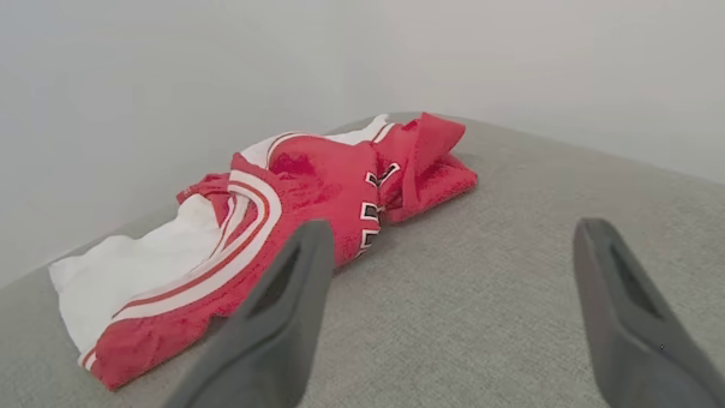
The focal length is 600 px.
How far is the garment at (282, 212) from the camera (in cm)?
38.5
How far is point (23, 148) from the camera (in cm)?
87.8
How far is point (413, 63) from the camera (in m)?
0.83
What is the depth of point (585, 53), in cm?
61.0
